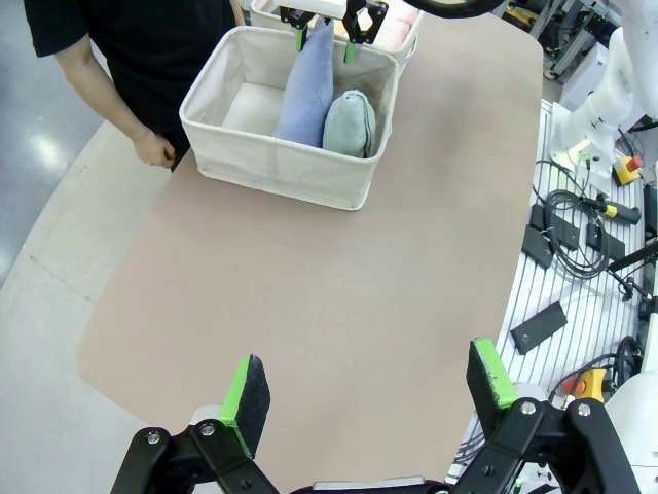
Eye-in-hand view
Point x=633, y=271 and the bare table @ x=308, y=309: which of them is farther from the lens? point x=633, y=271
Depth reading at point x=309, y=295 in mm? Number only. 539
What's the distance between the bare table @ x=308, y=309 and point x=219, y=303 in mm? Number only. 131
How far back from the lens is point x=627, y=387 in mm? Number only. 352
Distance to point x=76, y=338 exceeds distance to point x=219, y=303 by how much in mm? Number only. 742
